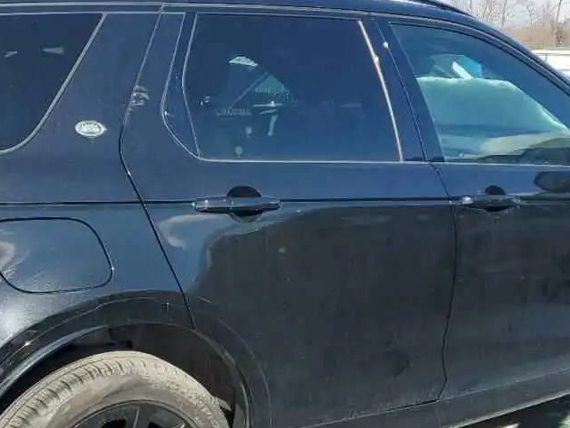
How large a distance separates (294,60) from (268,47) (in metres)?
0.11

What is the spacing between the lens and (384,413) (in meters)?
2.95

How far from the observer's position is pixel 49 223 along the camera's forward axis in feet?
7.08

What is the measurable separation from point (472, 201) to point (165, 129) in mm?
1223

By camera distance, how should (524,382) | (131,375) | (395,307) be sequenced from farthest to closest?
(524,382) → (395,307) → (131,375)

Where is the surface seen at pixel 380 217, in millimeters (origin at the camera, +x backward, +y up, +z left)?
(-2800, -14, -317)

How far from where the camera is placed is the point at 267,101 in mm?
2736

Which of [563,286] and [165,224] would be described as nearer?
[165,224]

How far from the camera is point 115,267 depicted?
2.23 meters

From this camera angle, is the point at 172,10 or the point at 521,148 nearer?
the point at 172,10

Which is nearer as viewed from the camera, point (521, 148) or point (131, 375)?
point (131, 375)

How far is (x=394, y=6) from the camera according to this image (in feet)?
10.4

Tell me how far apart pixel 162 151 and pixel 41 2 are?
570 millimetres

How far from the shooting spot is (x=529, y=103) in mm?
3596

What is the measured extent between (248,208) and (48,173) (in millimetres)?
625

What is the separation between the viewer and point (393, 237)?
9.28 ft

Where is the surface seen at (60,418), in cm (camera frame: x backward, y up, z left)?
(-217, -56, 62)

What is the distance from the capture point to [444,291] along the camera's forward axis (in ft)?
9.84

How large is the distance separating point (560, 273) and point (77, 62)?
2.11 metres

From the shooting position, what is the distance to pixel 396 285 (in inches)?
113

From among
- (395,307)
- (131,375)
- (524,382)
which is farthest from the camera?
(524,382)

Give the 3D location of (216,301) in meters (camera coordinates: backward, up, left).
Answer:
(-2.44, -0.26, 0.21)

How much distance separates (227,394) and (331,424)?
0.39 meters
